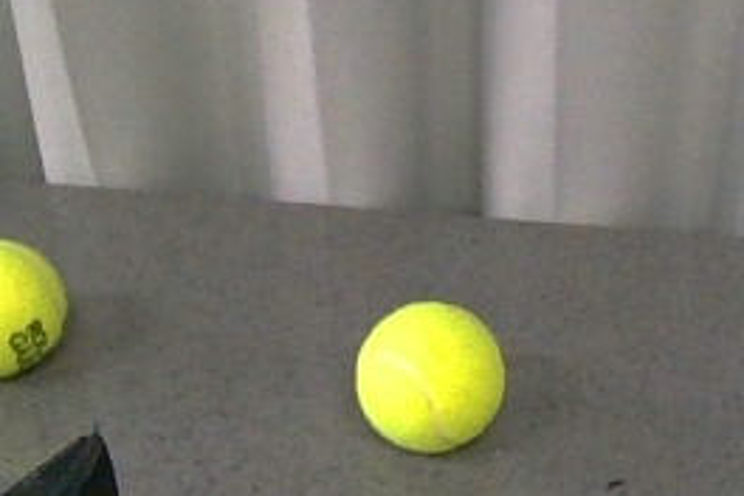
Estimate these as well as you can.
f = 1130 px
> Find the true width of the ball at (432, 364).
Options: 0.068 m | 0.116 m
0.068 m
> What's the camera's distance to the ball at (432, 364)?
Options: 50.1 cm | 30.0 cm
50.1 cm
